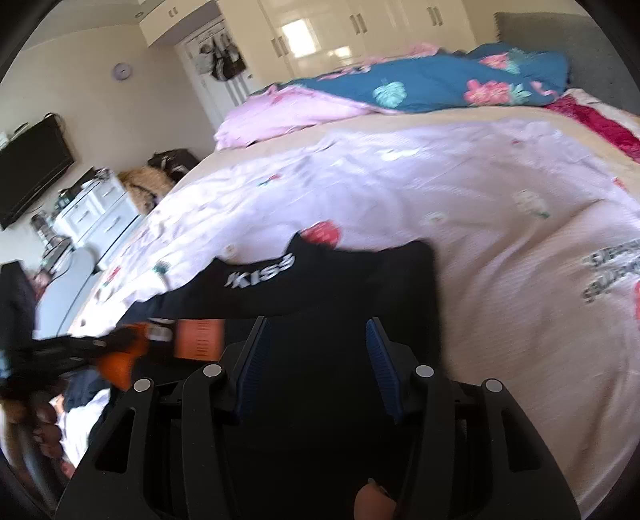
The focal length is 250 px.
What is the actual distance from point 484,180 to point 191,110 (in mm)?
3405

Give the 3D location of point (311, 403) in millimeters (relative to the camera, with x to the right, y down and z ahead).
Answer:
(-5, 103, 159)

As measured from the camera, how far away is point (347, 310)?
210 mm

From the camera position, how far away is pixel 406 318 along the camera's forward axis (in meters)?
0.178

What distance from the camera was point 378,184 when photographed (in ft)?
1.225

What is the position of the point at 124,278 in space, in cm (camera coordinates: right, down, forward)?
(-46.9, 3.8, 45.7)

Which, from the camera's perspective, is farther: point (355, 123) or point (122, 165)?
point (122, 165)

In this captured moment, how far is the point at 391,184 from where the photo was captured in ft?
1.191

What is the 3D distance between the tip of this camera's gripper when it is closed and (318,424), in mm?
78

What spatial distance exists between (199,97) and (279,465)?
12.435ft

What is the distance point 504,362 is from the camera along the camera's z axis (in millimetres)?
137

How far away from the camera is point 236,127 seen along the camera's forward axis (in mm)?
1023

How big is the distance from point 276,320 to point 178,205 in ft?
1.868

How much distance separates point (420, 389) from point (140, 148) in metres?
2.680

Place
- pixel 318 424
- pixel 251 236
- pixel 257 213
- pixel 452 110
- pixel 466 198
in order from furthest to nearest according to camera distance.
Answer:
1. pixel 452 110
2. pixel 257 213
3. pixel 251 236
4. pixel 466 198
5. pixel 318 424

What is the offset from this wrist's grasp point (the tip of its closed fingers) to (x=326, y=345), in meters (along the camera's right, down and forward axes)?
(0.006, 0.031, 0.064)

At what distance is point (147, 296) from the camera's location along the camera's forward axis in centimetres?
36.1

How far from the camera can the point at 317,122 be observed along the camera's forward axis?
0.924 meters

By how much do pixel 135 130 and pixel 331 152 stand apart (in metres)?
2.375

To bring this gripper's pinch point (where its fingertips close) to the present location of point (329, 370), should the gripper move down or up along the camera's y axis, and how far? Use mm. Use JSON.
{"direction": "down", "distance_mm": 46}

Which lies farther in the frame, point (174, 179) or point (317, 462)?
point (174, 179)

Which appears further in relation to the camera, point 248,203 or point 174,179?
point 174,179

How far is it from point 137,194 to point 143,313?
61.44 inches

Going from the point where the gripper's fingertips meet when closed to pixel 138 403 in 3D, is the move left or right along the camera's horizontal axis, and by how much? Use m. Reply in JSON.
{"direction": "left", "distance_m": 0.058}

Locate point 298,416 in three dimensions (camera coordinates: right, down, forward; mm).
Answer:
(-15, 112, 154)

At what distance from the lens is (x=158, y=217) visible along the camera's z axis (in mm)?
644

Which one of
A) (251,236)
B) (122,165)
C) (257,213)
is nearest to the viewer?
(251,236)
